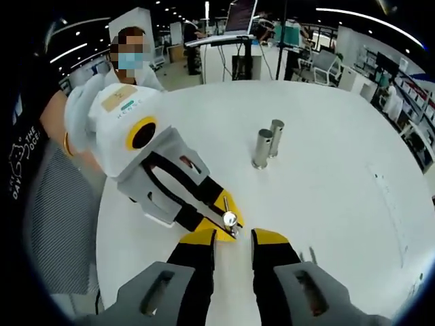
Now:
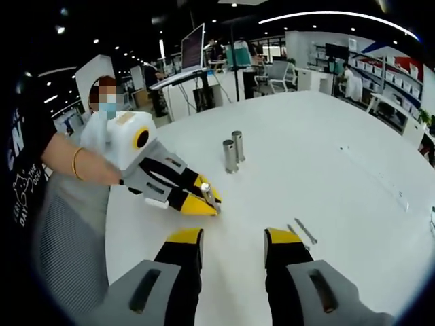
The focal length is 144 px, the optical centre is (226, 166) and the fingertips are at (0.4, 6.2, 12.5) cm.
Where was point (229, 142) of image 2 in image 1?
[267, 134]
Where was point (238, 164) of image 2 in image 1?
[268, 159]
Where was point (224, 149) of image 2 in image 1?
[258, 139]
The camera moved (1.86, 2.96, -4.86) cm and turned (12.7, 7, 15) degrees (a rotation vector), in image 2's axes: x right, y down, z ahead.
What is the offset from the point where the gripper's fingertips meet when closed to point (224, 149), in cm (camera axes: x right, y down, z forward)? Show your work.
Same point in image 1: (258, 139)
Lens distortion: small
With the camera's turn undone = (258, 139) rotated by (-12.7, -7, -15) degrees = (236, 166)
Parallax in y = 166 - 149 = 17 px
Pixels from centre = 166 - 166 = 0 px
Depth = (focal length · move down - pixels from centre · move ahead) / parallax = (144 · 2.96 - 0 · (-4.86)) / 17 = (426.24 - 0) / 17 = 426.24 / 17 = 25.1 cm
Right of the camera = (x - centre x) · depth / focal length = (224 - 226) · 25.1 / 144 = -0.3 cm
Down from the camera = (y - centre y) · depth / focal length = (149 - 166) · 25.1 / 144 = -3.0 cm
Offset = (right, down, depth) - fingertips = (-0.3, -3.0, 25.1) - (0.4, 6.2, 12.5) = (-0.7, -9.2, 12.6) cm
Would the fingertips close on that exact spot? no
